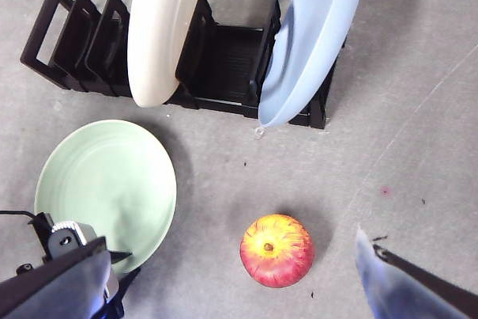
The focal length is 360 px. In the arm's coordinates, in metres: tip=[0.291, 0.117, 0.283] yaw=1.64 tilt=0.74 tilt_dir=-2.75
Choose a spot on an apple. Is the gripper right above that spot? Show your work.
Apple: pixel (277, 251)
Going straight down, the gripper lands at: (296, 278)
Gap right in the picture ≈ -0.015 m
Gap up in the picture ≈ 0.023 m
Picture right, in the arm's axes = (cos(yaw), sin(yaw)) = (cos(1.64), sin(1.64)) = (-0.069, 0.998)
Picture up, in the arm's axes = (-sin(yaw), cos(yaw)) = (-0.998, -0.069)
Move = gap right × picture right + gap up × picture up = -0.015 × (-0.069, 0.998) + 0.023 × (-0.998, -0.069) = (-0.022, -0.017) m
New position = tip + move = (0.291, 0.117) + (-0.022, -0.017) = (0.269, 0.100) m
Distance to move = √((-0.022)² + (-0.017)²) = 0.028 m
Lined up (within 0.02 m)? 0.028 ≥ 0.02, so no
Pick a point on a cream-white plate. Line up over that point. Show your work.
Cream-white plate: pixel (155, 44)
Going straight down, the gripper lands at: (296, 278)
Gap right in the picture ≈ -0.106 m
Gap up in the picture ≈ 0.194 m
Picture right, in the arm's axes = (cos(yaw), sin(yaw)) = (cos(1.64), sin(1.64)) = (-0.069, 0.998)
Picture up, in the arm's axes = (-sin(yaw), cos(yaw)) = (-0.998, -0.069)
Move = gap right × picture right + gap up × picture up = -0.106 × (-0.069, 0.998) + 0.194 × (-0.998, -0.069) = (-0.186, -0.119) m
New position = tip + move = (0.291, 0.117) + (-0.186, -0.119) = (0.105, -0.002) m
Distance to move = √((-0.186)² + (-0.119)²) = 0.221 m
Lined up before moving (within 0.02 m)? 0.221 ≥ 0.02, so no
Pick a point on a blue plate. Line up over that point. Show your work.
Blue plate: pixel (309, 53)
Going straight down, the gripper lands at: (296, 278)
Gap right in the picture ≈ 0.027 m
Gap up in the picture ≈ 0.161 m
Picture right, in the arm's axes = (cos(yaw), sin(yaw)) = (cos(1.64), sin(1.64)) = (-0.069, 0.998)
Picture up, in the arm's axes = (-sin(yaw), cos(yaw)) = (-0.998, -0.069)
Move = gap right × picture right + gap up × picture up = 0.027 × (-0.069, 0.998) + 0.161 × (-0.998, -0.069) = (-0.163, 0.016) m
New position = tip + move = (0.291, 0.117) + (-0.163, 0.016) = (0.128, 0.133) m
Distance to move = √((-0.163)² + 0.016²) = 0.164 m
Lined up before moving (within 0.02 m)? 0.164 ≥ 0.02, so no
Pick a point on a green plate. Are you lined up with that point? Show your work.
Green plate: pixel (104, 187)
Going straight down, the gripper lands at: (296, 278)
Gap right in the picture ≈ -0.255 m
Gap up in the picture ≈ 0.118 m
Picture right, in the arm's axes = (cos(yaw), sin(yaw)) = (cos(1.64), sin(1.64)) = (-0.069, 0.998)
Picture up, in the arm's axes = (-sin(yaw), cos(yaw)) = (-0.998, -0.069)
Move = gap right × picture right + gap up × picture up = -0.255 × (-0.069, 0.998) + 0.118 × (-0.998, -0.069) = (-0.100, -0.263) m
New position = tip + move = (0.291, 0.117) + (-0.100, -0.263) = (0.191, -0.146) m
Distance to move = √((-0.100)² + (-0.263)²) = 0.281 m
Lined up (within 0.02 m)? 0.281 ≥ 0.02, so no
